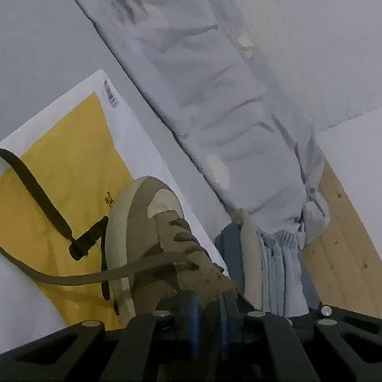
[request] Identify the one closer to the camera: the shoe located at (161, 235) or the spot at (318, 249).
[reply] The shoe located at (161, 235)
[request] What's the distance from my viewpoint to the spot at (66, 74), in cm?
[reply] 29.8 cm
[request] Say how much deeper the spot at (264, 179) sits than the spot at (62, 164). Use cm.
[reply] 71.0 cm
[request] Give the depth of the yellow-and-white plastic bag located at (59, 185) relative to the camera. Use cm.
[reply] 21.2 cm
